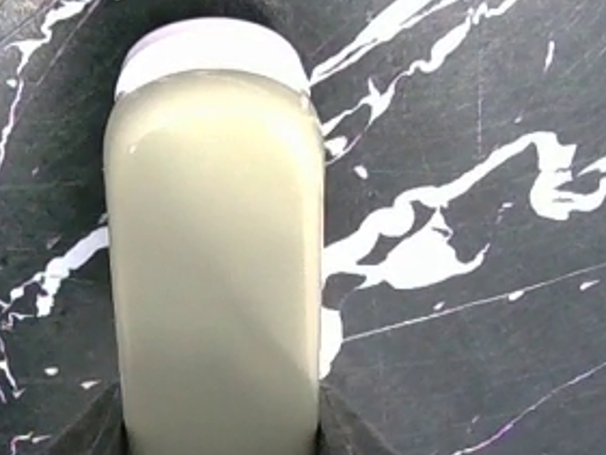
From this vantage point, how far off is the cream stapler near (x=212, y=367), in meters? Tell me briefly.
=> In camera coordinates, the cream stapler near (x=212, y=367) has a depth of 0.12 meters.
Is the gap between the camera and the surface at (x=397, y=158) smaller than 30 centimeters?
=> yes
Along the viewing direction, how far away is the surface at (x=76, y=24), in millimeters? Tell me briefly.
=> The surface at (x=76, y=24) is at a depth of 134 millimeters.
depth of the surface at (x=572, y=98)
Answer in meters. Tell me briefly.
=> The estimated depth of the surface at (x=572, y=98) from the camera is 0.15 meters.
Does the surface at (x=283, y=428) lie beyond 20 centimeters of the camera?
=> no
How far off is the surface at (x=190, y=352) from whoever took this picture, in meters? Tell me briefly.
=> The surface at (x=190, y=352) is at a depth of 0.11 meters.
